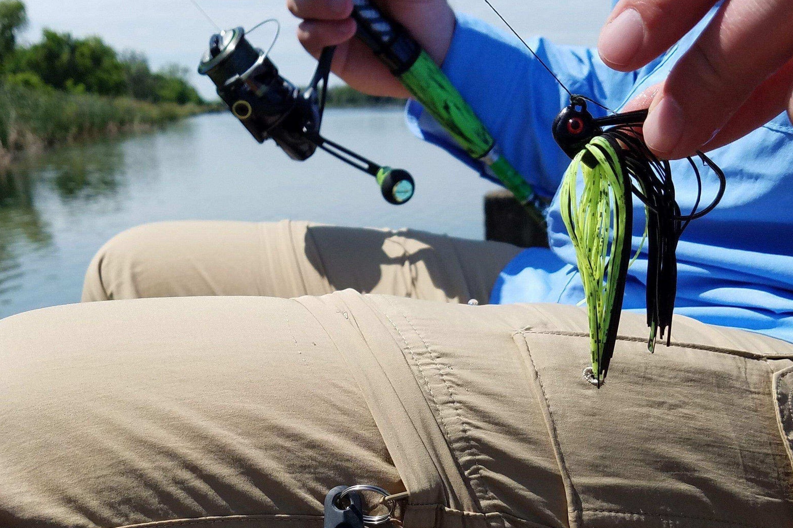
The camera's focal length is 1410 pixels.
In this picture, how far from the camera is the skirted jig lure located at 610,220? No need to be exact. Reply in plain English.
Answer:
The skirted jig lure located at 610,220 lies at roughly 47 cm from the camera.
Depth reading at the spot at pixel 263,494? No need to be exact. Reply in plain English.
Answer:
The distance from the camera to the spot at pixel 263,494 is 48 cm.
depth from camera for the spot at pixel 80,329
No need to be exact. Reply in plain English.
Answer:
The distance between the lens and the spot at pixel 80,329 is 52 cm.
Report the depth value at the spot at pixel 541,401. No need to be exact. Reply in plain English.
Answer:
The spot at pixel 541,401 appears at a camera distance of 51 cm.
Distance of the spot at pixel 757,393 from camera < 120 cm? True or false?
Answer:
true
